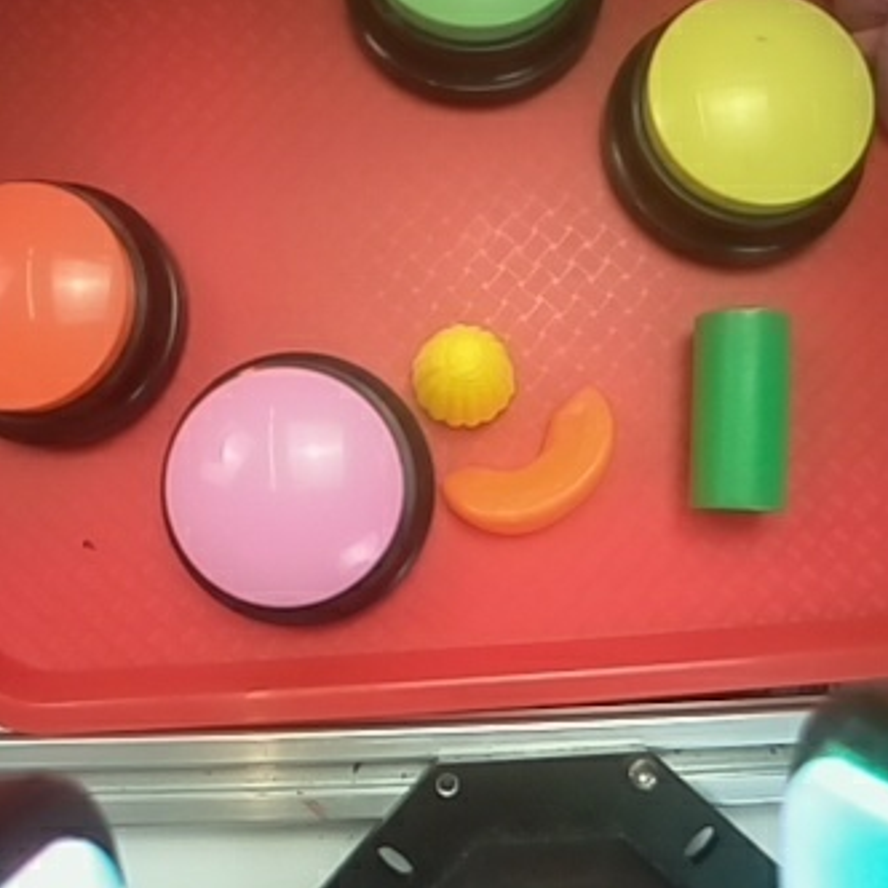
Along the camera's viewing axis, the pink button is two hundred fifty-six millimetres out.
The corn cob is roughly thirty-two millimetres across.
The corn cob lies at roughly two hundred seventy-three millimetres from the camera.
